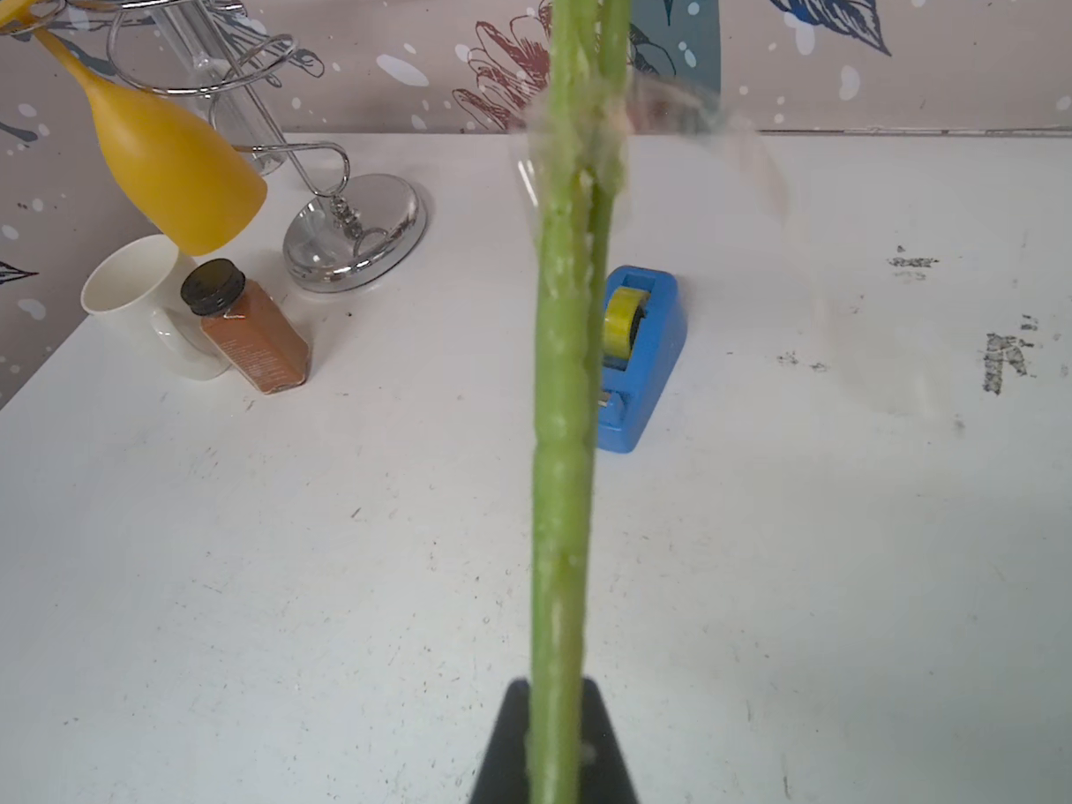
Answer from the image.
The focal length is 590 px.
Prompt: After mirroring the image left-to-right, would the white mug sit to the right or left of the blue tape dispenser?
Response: Right.

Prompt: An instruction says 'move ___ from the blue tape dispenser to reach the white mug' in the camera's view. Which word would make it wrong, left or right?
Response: Right.

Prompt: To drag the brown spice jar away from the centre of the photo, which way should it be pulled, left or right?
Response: Left.

